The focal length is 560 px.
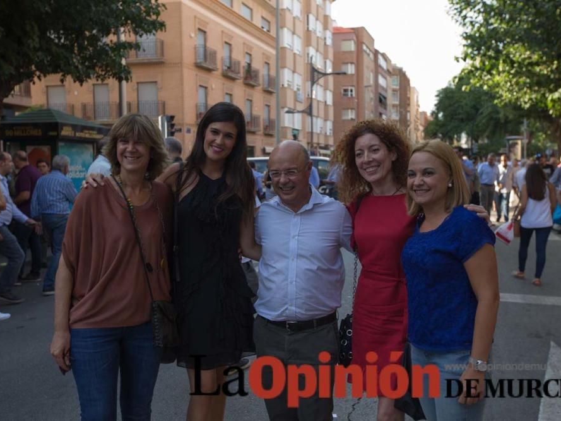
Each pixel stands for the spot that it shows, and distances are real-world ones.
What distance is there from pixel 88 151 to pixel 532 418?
1326 centimetres

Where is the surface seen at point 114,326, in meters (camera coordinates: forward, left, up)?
(2.53, 0.74, -0.52)

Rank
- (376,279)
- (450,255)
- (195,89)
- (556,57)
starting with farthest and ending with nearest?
(195,89), (556,57), (376,279), (450,255)

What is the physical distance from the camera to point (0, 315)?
6.65 meters

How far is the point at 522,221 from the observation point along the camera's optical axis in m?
8.34

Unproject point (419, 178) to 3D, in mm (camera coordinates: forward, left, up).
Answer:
(2429, -601, 137)

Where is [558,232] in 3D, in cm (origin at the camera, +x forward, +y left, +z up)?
(1437, -713, -57)

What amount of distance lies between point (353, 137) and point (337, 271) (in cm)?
73

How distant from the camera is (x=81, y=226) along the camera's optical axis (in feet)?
8.30

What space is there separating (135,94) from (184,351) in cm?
2977

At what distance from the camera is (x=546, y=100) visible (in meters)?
18.3

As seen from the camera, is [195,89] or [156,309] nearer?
[156,309]

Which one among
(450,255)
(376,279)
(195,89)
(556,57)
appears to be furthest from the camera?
(195,89)

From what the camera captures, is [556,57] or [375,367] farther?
[556,57]

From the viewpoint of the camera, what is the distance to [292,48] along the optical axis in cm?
4374

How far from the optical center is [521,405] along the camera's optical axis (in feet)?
12.9

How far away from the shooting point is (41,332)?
6075mm

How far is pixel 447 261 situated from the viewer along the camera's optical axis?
7.50 ft

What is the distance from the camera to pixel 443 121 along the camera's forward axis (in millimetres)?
65799

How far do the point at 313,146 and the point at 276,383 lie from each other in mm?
42884

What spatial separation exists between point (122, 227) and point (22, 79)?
10.4 metres

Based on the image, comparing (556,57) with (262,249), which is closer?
(262,249)

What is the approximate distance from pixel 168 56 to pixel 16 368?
27018 mm
